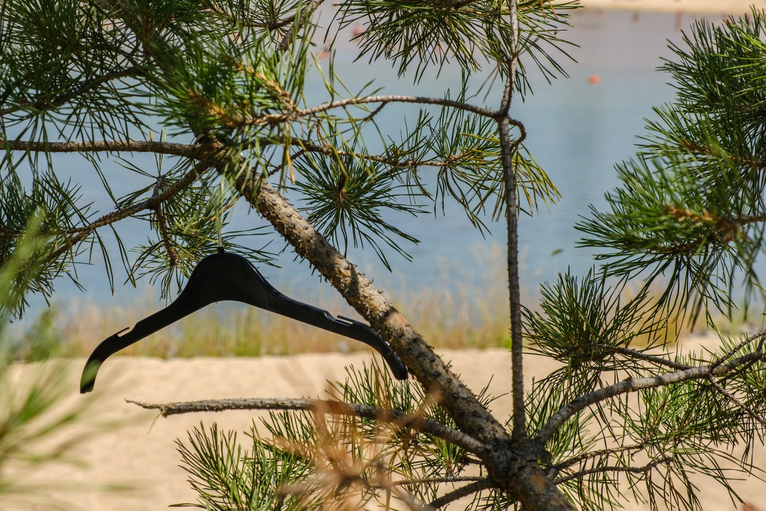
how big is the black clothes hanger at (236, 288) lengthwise Approximately 0.39 m.
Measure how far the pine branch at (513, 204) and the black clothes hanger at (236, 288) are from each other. Approximately 0.38 m.
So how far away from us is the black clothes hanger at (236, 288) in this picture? Approximately 1.66 m.
